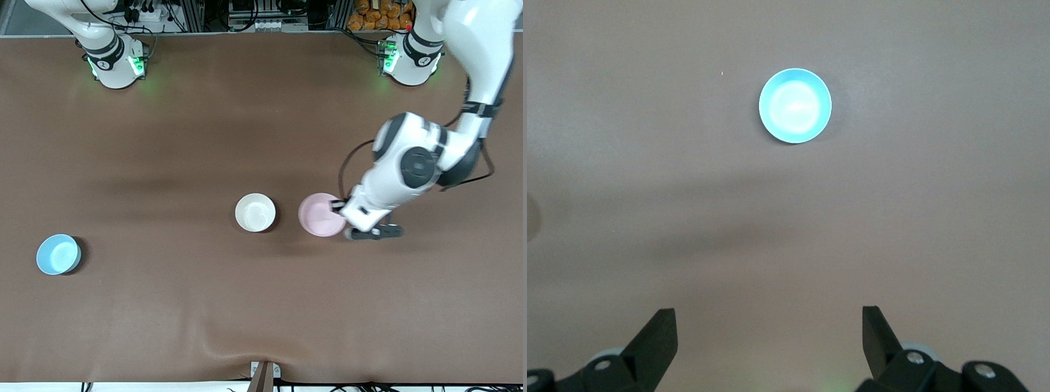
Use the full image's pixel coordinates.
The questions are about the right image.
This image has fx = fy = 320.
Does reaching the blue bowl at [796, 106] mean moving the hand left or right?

Right, that's it.

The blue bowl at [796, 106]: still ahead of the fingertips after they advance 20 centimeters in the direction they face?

yes

